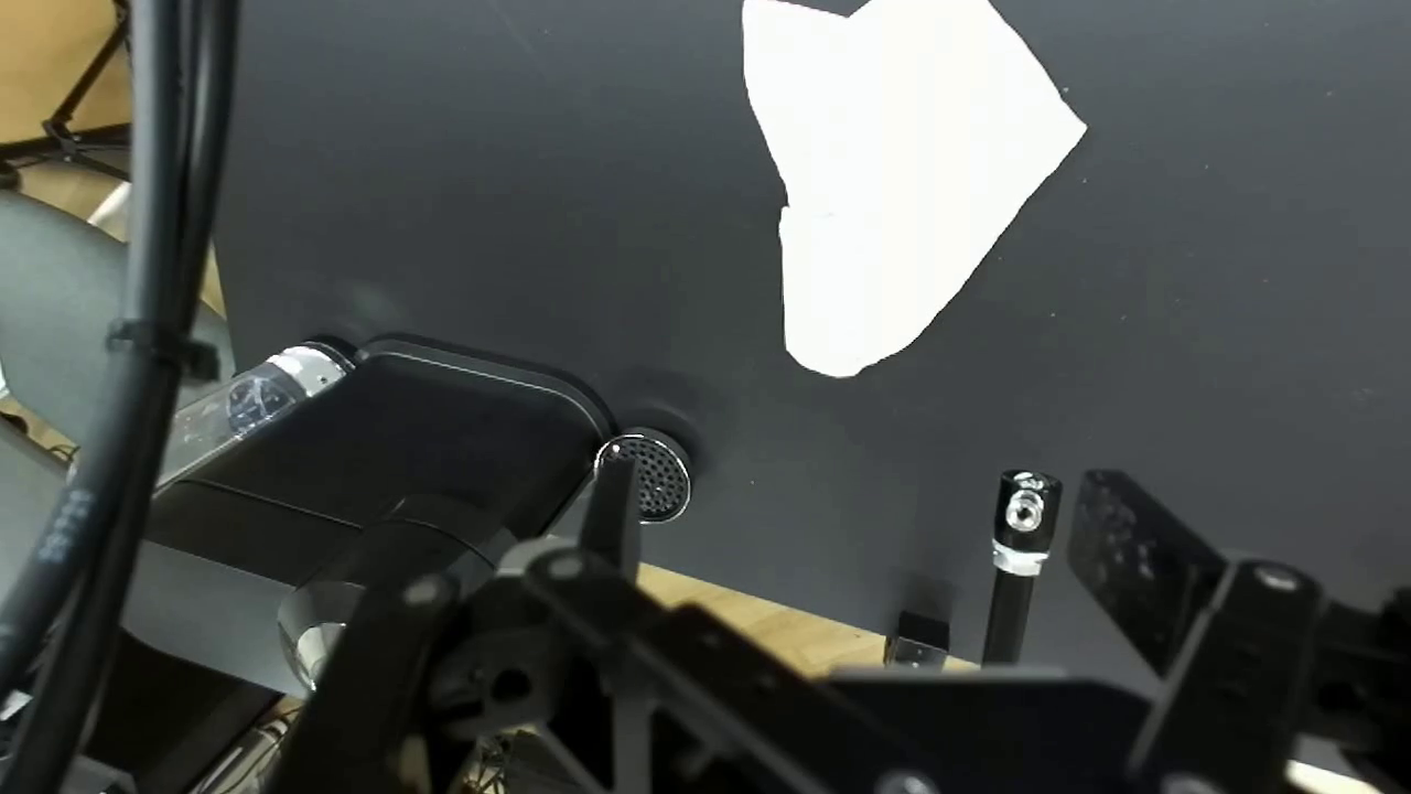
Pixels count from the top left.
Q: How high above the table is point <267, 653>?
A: approx. 291 millimeters
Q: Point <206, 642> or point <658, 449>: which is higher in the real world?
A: point <206, 642>
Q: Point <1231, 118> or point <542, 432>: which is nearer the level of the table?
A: point <1231, 118>
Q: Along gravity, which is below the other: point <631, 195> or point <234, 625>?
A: point <631, 195>
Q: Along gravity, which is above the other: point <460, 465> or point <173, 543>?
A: point <173, 543>
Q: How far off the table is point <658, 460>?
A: approx. 29 millimeters
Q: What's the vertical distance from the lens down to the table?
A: approx. 587 millimeters
